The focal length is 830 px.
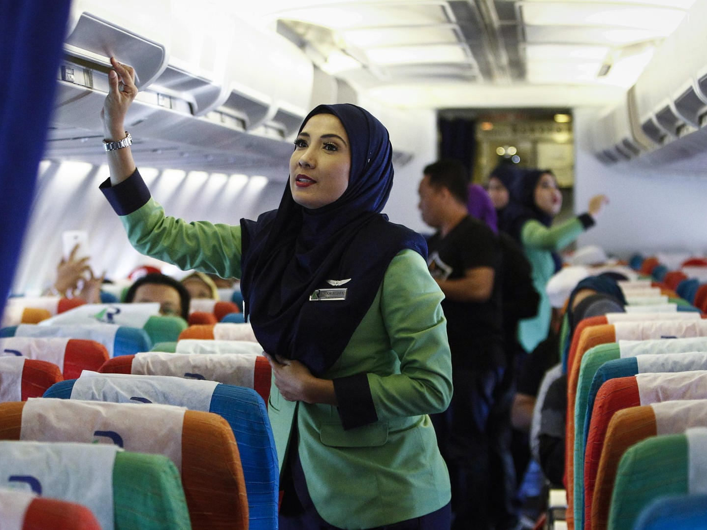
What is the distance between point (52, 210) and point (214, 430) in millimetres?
6696

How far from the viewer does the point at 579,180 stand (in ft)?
47.2

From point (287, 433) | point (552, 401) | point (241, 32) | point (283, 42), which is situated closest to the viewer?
point (287, 433)

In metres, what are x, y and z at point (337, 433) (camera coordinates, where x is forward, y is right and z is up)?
(1.83, -0.04, -0.37)

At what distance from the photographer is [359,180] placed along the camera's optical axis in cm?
190

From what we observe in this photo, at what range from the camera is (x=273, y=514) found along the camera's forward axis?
1837mm

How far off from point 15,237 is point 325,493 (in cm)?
107

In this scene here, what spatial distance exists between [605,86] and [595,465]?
35.6 ft

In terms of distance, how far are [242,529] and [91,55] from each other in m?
2.20

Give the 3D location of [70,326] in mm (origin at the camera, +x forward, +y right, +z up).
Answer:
(3411, -1183, -258)

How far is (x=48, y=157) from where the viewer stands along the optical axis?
6.35 metres

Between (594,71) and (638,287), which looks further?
(594,71)

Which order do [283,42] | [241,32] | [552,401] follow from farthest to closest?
[283,42]
[241,32]
[552,401]

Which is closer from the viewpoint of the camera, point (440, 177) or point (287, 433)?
point (287, 433)

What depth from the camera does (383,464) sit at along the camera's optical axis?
1812mm

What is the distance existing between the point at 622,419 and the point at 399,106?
39.3ft

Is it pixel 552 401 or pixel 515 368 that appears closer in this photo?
pixel 552 401

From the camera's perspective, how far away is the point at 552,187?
6725 mm

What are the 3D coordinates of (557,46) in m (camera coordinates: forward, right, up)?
(8.49, 2.05, 2.20)

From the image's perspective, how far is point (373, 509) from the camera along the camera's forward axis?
179cm

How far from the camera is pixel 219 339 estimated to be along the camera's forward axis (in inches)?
137

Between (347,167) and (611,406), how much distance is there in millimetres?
912

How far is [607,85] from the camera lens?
1178cm
